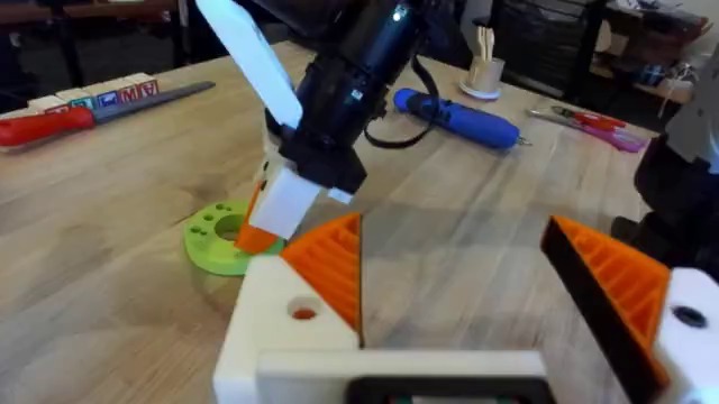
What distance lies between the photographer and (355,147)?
573 mm

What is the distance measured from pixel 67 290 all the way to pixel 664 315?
1.251 ft

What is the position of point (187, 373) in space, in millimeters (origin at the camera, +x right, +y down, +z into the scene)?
(-118, 117, 286)

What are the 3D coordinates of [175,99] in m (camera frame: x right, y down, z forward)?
(-0.270, -0.160, 0.612)

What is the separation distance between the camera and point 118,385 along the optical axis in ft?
0.896

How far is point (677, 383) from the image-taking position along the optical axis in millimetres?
96

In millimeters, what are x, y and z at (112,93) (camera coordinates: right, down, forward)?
(-324, -150, 544)

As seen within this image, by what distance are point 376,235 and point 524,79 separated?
1508 mm

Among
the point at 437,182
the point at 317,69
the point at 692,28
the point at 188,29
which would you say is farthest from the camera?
the point at 188,29

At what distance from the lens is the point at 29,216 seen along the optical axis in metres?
0.384

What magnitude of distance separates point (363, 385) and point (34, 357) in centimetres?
30.2

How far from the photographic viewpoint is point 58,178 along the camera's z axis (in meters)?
0.431

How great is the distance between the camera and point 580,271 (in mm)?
142

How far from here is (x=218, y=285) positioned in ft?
1.148

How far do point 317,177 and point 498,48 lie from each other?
1642 millimetres

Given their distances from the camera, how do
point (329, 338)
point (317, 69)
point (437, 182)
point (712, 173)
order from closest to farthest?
1. point (329, 338)
2. point (317, 69)
3. point (712, 173)
4. point (437, 182)

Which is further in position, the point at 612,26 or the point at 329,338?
the point at 612,26

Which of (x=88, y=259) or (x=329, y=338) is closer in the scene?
(x=329, y=338)

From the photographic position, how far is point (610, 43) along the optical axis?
5.310 feet

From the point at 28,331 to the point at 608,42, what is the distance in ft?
6.432

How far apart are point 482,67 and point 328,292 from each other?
2.457 feet

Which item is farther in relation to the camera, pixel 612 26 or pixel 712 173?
pixel 612 26

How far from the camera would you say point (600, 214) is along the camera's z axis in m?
0.525
